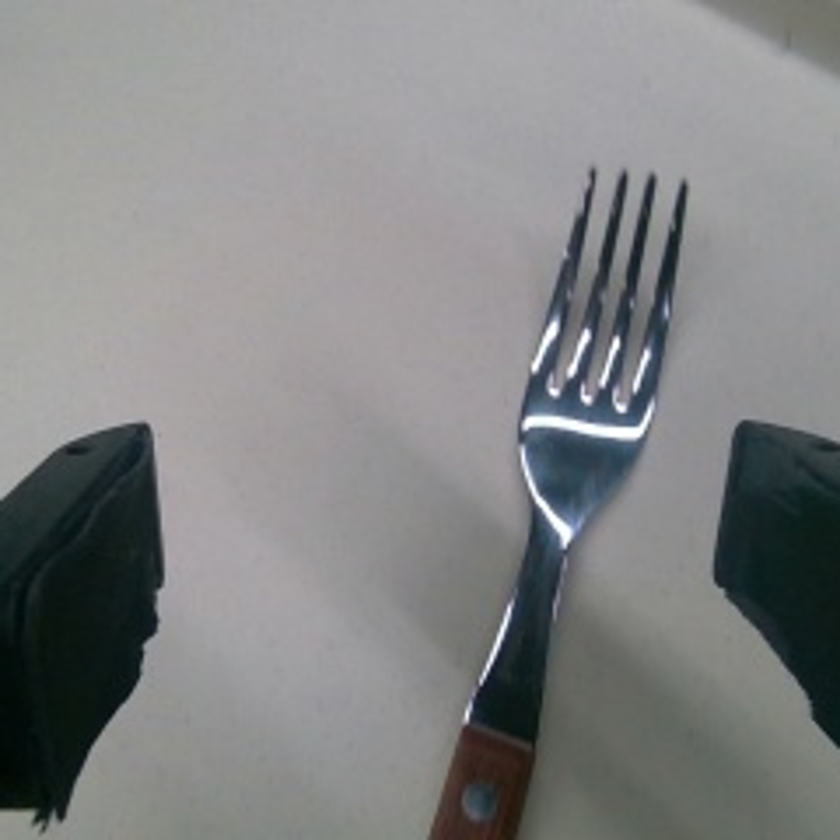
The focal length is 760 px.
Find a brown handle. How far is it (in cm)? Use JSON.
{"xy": [481, 803], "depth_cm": 13.7}
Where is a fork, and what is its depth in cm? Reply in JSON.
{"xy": [586, 414], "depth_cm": 15.2}
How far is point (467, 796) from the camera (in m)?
0.138
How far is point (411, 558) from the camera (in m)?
0.153
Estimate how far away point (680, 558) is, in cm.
14.2
